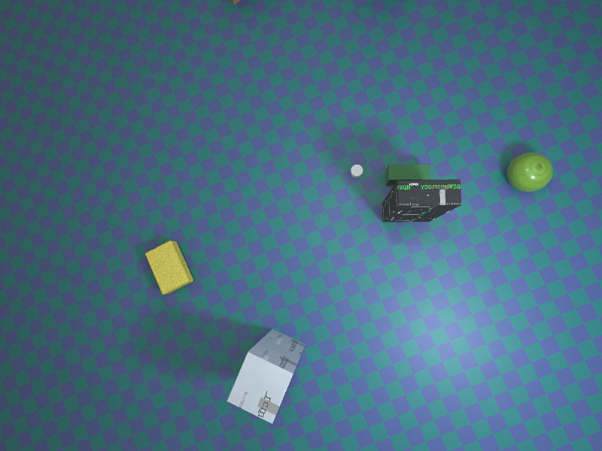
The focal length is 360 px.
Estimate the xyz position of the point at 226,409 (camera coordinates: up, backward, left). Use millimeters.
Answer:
(-347, -683, 141)

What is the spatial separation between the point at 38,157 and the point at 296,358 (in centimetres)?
70.2

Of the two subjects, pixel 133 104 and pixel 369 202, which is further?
pixel 133 104

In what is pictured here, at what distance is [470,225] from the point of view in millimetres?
681

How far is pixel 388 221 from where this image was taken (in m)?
0.69

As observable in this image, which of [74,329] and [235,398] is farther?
[74,329]

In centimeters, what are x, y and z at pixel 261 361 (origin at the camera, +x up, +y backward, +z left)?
(-18.5, -49.4, 5.4)

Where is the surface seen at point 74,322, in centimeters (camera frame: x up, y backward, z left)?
(-19.7, -73.2, 45.7)

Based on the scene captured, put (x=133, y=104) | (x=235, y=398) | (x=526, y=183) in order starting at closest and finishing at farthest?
(x=235, y=398) → (x=526, y=183) → (x=133, y=104)

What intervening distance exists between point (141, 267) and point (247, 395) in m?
0.38

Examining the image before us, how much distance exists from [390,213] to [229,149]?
360mm

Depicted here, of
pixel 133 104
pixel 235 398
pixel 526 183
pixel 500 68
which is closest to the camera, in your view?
pixel 235 398

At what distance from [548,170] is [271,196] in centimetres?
49.7

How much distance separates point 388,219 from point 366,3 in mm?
464

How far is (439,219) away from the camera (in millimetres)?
688

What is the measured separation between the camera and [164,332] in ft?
2.34

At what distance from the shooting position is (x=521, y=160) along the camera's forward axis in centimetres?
63.4

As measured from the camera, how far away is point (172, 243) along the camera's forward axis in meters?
0.70

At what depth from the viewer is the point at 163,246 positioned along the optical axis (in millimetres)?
699

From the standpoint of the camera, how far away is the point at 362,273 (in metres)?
0.69

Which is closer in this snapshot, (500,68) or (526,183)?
(526,183)

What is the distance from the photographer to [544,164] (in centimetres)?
62.1

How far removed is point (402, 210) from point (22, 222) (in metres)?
0.78
